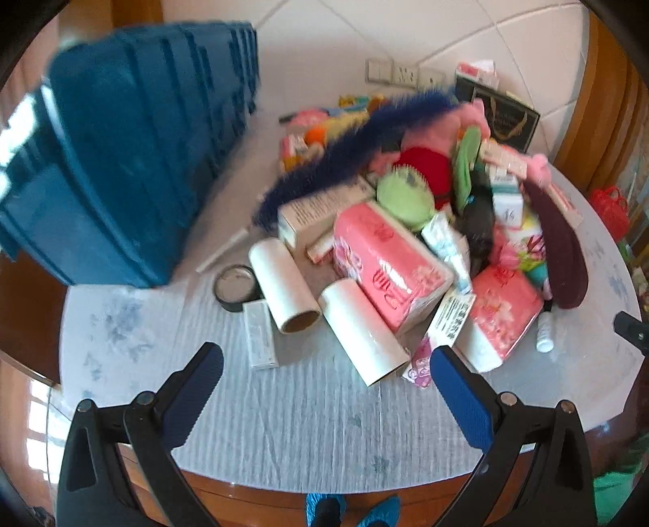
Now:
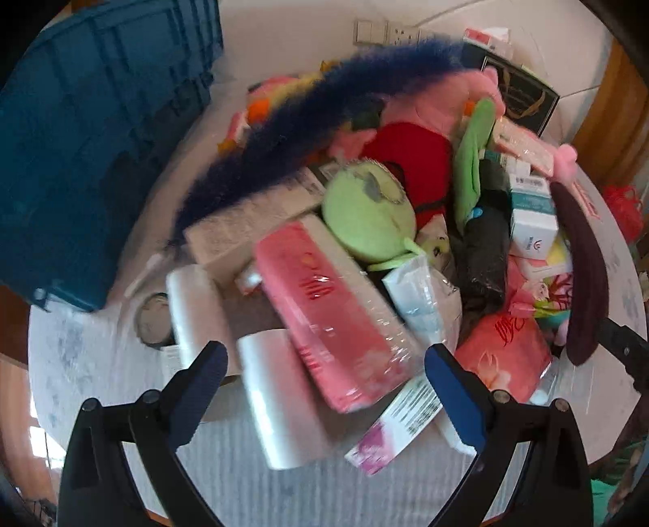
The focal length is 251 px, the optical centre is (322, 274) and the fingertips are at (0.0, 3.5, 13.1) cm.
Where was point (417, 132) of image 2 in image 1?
[428, 153]
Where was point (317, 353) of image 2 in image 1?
[386, 273]
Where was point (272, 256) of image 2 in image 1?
[353, 219]
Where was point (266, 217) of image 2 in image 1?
[337, 203]
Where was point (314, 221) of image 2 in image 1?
[374, 204]
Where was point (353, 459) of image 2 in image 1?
[409, 376]
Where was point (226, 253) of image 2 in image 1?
[315, 225]
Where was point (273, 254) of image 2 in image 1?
[354, 218]
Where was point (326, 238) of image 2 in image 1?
[383, 212]
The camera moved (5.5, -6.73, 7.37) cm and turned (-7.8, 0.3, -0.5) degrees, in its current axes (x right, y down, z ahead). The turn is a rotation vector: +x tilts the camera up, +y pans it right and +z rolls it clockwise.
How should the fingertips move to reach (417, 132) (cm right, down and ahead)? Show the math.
Match in image 1: (428, 153)
Lens distortion: too large to triangulate
Estimated depth ≈ 16.3 cm
Right of the camera ≈ 7.5 cm
Down from the camera ≈ -11.2 cm
Offset = (right, down, depth) - fingertips = (7.5, -11.2, 16.3) - (0.0, 3.5, 13.1) = (7.5, -14.7, 3.2) cm
Between the fingers? no
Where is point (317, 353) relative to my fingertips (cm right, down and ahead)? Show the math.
Match in image 1: (386, 273)
Lens distortion: small
With the camera's turn undone = (386, 273) rotated by (7.8, -0.3, 0.5) degrees = (385, 239)
Disparity in y = 239 - 353 = -114 px
Pixels from centre = 239 - 274 = -35 px
Depth = (focal length × move down - pixels from centre × move ahead) / disparity = (251 × (-6.73) - (-35) × 7.37) / (-114) = (-1689.23 - (-257.95)) / (-114) = -1431.28 / (-114) = 12.6 cm
Right of the camera ≈ -0.3 cm
Down from the camera ≈ 4.1 cm
Offset = (right, down, depth) - fingertips = (-0.3, 4.1, 12.6) - (0.0, 3.5, 13.1) = (-0.3, 0.6, -0.5) cm
Between the fingers? yes
